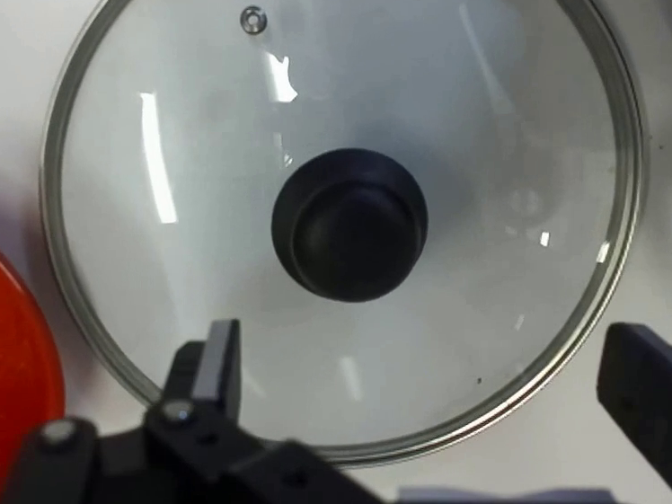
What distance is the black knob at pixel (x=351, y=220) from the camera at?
approx. 23.1cm

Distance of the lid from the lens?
approx. 24.7cm

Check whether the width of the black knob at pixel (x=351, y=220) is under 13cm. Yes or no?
yes

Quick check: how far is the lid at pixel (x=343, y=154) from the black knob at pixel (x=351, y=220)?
approx. 3.0cm

